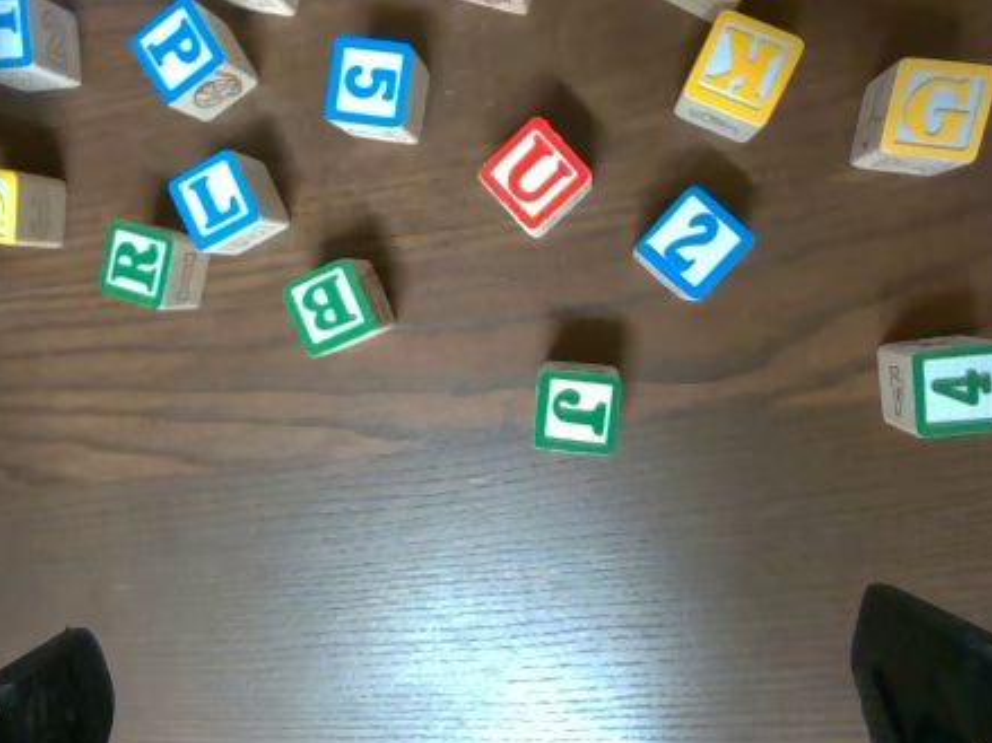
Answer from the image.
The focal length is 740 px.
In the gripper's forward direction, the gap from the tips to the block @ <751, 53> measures 0.197 meters.
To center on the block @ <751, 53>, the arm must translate right.
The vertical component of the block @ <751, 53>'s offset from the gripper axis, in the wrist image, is 0.076 meters up.
